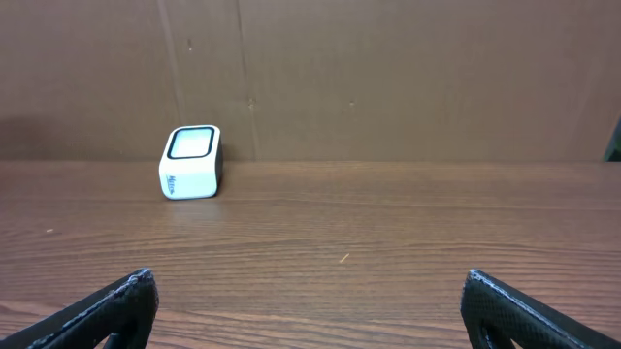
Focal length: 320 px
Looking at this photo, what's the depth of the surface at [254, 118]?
Around 63.0 cm.
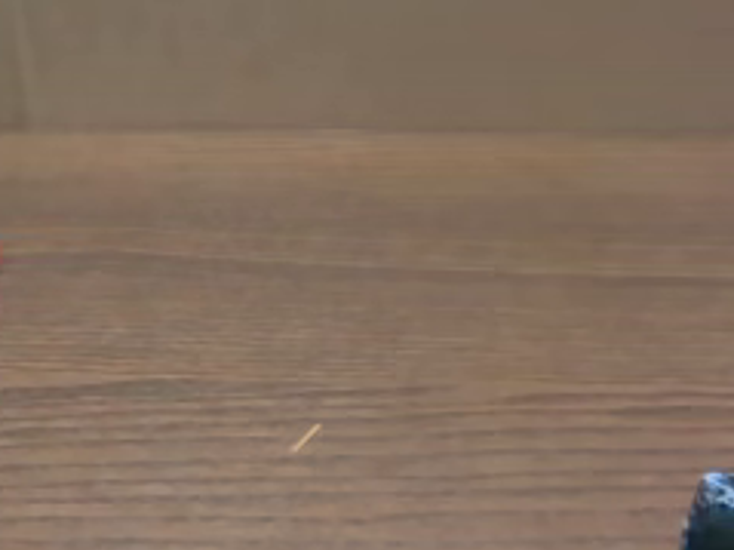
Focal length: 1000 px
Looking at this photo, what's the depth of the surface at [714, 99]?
Around 66.0 cm.
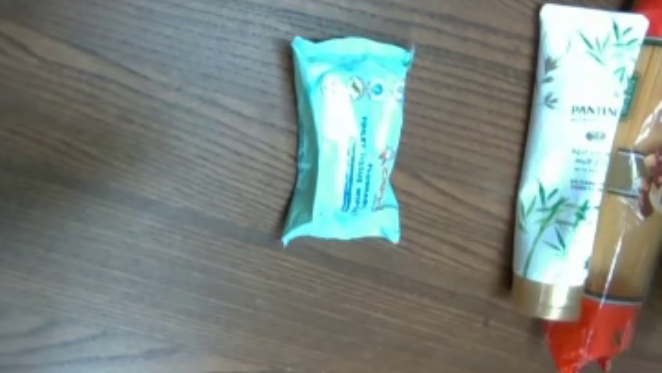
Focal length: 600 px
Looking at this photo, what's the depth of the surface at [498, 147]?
Around 43.6 cm.
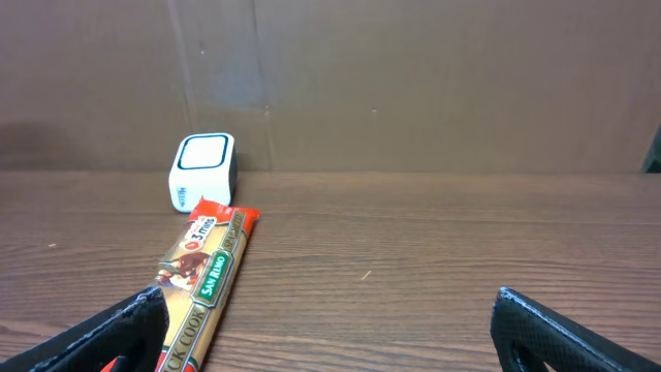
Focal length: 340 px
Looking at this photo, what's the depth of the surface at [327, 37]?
Around 55.2 cm.
